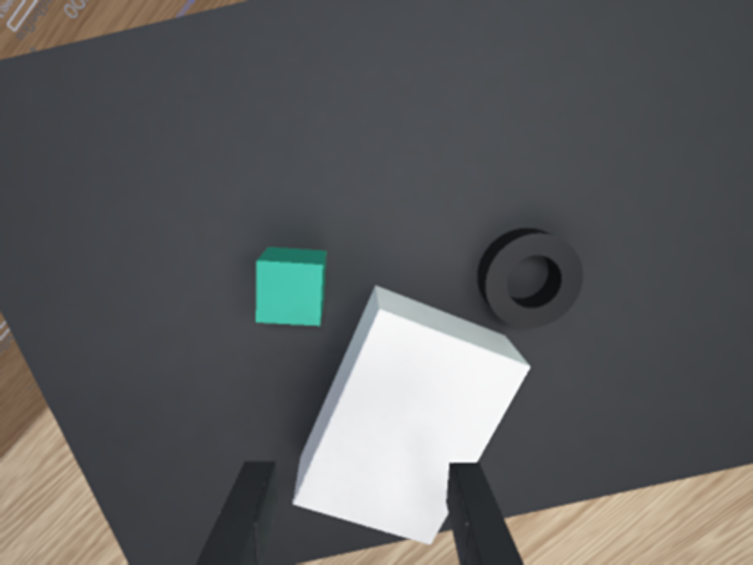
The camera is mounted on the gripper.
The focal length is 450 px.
the box located at (405, 415) horizontal offset from tool tip: Right 2.2 cm.
alignment offset from the gripper axis to the block located at (290, 286): Left 3.9 cm / up 2.5 cm.
end effector tip to the roll of tape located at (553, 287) distance: 18.3 cm.
point (636, 66) relative to gripper: Right 14.9 cm / up 13.7 cm / forward 15.6 cm.
TCP approach offset of the block located at (290, 286): 11.7 cm.
point (425, 374) distance (gripper tips): 11.7 cm.
